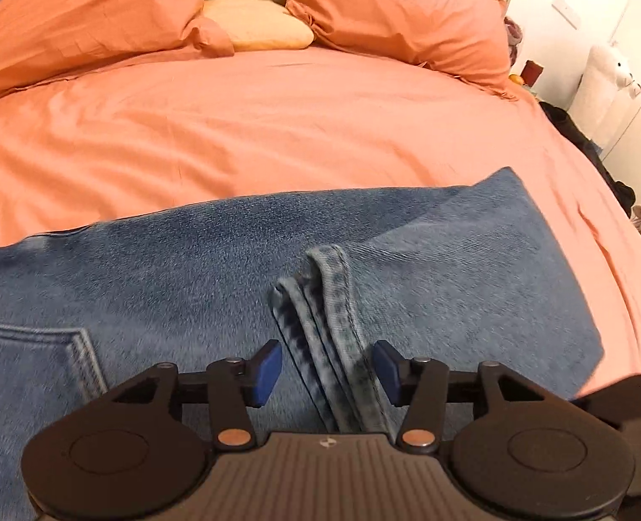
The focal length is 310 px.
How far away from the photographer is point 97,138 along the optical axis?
0.238 meters

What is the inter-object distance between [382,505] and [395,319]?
111mm

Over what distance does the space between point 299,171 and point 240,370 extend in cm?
19.8

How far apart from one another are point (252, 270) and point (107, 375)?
9.9 centimetres

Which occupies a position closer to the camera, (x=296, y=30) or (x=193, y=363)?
(x=193, y=363)

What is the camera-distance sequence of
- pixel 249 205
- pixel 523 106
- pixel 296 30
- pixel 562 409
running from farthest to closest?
1. pixel 523 106
2. pixel 296 30
3. pixel 249 205
4. pixel 562 409

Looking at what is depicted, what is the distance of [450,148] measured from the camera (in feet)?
1.158

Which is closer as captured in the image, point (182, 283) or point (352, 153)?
point (182, 283)

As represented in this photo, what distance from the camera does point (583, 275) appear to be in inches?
11.14

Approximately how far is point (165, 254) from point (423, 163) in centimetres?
27.0

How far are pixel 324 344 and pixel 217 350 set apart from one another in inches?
2.04

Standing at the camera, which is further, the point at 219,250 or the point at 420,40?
the point at 420,40

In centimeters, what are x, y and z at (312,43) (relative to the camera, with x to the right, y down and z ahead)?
(-1.8, -42.9, 50.4)

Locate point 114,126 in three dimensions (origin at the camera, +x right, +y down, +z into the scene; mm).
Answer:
(-218, -145, 254)

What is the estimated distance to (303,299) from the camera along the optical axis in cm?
15.1

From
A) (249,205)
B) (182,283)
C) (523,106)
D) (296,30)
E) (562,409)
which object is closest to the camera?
(562,409)

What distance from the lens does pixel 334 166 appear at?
0.275m

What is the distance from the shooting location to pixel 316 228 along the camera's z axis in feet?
0.681

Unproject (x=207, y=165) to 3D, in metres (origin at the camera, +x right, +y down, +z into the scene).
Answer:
(-0.095, -0.081, 0.242)

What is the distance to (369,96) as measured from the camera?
0.388 metres

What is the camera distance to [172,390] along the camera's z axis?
7.6 centimetres

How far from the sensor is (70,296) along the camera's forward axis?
0.129 meters

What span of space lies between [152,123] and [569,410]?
0.365 m
